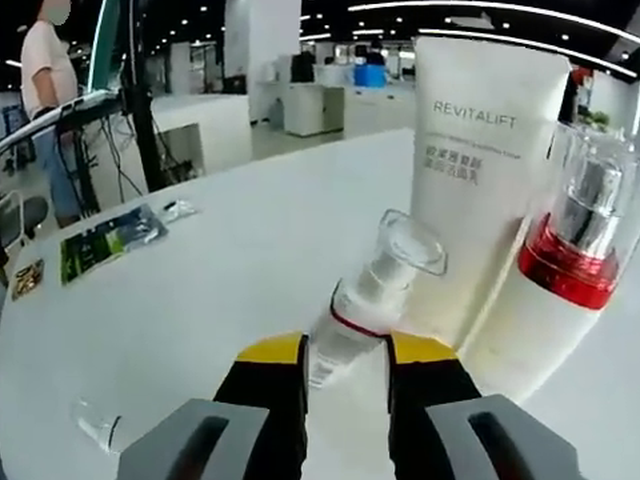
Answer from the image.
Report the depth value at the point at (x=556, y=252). It's 63 mm away.
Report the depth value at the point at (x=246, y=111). Around 1775 mm.
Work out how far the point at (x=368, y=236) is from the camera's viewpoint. The camera is 302 mm from the point at (x=368, y=236).
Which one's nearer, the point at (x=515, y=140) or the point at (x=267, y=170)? I'd say the point at (x=515, y=140).
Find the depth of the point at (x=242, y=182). Approximately 438 mm.
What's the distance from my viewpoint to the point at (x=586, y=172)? Depth: 53 mm.
